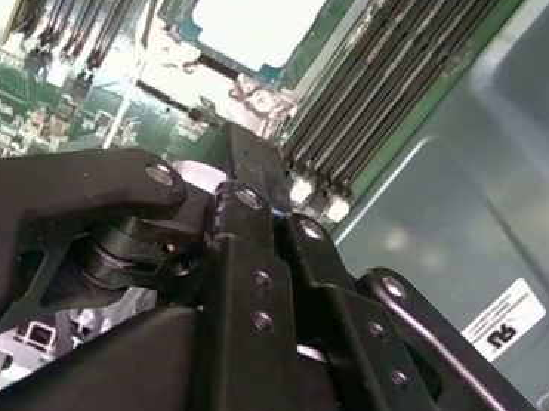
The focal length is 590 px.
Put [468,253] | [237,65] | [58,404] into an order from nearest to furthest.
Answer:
[58,404] < [468,253] < [237,65]

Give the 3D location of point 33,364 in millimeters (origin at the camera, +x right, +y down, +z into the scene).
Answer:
(-96, 64, 225)

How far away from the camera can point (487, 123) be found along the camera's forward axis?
0.765 ft

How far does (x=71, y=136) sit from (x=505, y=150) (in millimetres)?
179

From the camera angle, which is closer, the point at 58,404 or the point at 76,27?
the point at 58,404

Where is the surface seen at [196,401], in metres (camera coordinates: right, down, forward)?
(-0.010, 0.024, 0.071)

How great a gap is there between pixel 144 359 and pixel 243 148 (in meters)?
0.09

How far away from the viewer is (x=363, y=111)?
263mm

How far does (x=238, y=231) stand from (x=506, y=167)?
0.437 ft

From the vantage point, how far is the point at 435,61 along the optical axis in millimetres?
251

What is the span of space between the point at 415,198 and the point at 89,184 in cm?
17.8

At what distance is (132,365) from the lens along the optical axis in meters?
0.07

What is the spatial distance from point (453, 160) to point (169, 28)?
0.12m

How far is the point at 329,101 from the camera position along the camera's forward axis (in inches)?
10.10

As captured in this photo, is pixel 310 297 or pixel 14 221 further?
pixel 310 297

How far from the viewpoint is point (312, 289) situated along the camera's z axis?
0.369 feet

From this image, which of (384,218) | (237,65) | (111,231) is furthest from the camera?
(384,218)

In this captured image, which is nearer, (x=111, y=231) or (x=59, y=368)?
(x=59, y=368)

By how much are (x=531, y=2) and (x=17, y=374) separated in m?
0.25

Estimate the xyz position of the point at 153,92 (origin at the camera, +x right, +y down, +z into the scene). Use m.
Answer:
(-0.053, -0.049, 0.250)

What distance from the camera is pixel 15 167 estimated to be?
0.300 feet

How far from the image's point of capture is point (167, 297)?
11.5cm

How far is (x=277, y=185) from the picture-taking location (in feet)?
0.50
